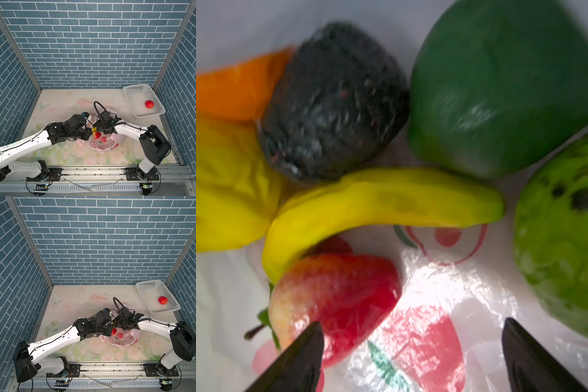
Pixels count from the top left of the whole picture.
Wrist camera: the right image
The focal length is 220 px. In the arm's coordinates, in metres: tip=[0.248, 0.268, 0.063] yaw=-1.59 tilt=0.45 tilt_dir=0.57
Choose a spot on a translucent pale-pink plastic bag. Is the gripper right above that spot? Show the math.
Translucent pale-pink plastic bag: pixel (429, 281)
Spot straight below the gripper: (427, 278)
Gap right in the picture ≈ 0.002 m
Gap up in the picture ≈ -0.002 m
Picture right, in the arm's axes = (cos(yaw), sin(yaw)) = (cos(-1.59), sin(-1.59)) = (-0.019, -1.000)
Picture up, in the arm's axes = (-sin(yaw), cos(yaw)) = (1.000, -0.019)
Move = gap right · picture right + gap up · picture up = 0.002 · (-0.019, -1.000) + (-0.002) · (1.000, -0.019) = (-0.002, -0.002) m
Target = tip + move = (0.248, 0.268) + (-0.002, -0.002) = (0.246, 0.266) m
Length of the move = √((-0.002)² + (-0.002)²) = 0.003 m
Lined up (within 0.02 m)? 0.003 < 0.02, so yes
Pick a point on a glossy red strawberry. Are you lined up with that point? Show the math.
Glossy red strawberry: pixel (338, 291)
Spot straight below the gripper: (427, 278)
Gap right in the picture ≈ -0.038 m
Gap up in the picture ≈ 0.005 m, after correcting for the viewing angle (in raw pixels, the point is below the landing spot)
Picture right, in the arm's axes = (cos(yaw), sin(yaw)) = (cos(-1.59), sin(-1.59)) = (-0.019, -1.000)
Picture up, in the arm's axes = (-sin(yaw), cos(yaw)) = (1.000, -0.019)
Move = gap right · picture right + gap up · picture up = -0.038 · (-0.019, -1.000) + 0.005 · (1.000, -0.019) = (0.006, 0.038) m
Target = tip + move = (0.248, 0.268) + (0.006, 0.038) = (0.254, 0.306) m
Length of the move = √(0.006² + 0.038²) = 0.038 m
Lined up (within 0.02 m)? 0.038 ≥ 0.02, so no
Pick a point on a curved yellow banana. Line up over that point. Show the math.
Curved yellow banana: pixel (378, 203)
Spot straight below the gripper: (427, 278)
Gap right in the picture ≈ -0.017 m
Gap up in the picture ≈ 0.048 m
Picture right, in the arm's axes = (cos(yaw), sin(yaw)) = (cos(-1.59), sin(-1.59)) = (-0.019, -1.000)
Picture up, in the arm's axes = (-sin(yaw), cos(yaw)) = (1.000, -0.019)
Move = gap right · picture right + gap up · picture up = -0.017 · (-0.019, -1.000) + 0.048 · (1.000, -0.019) = (0.048, 0.016) m
Target = tip + move = (0.248, 0.268) + (0.048, 0.016) = (0.296, 0.284) m
Length of the move = √(0.048² + 0.016²) = 0.051 m
Lined up before moving (within 0.02 m)? 0.051 ≥ 0.02, so no
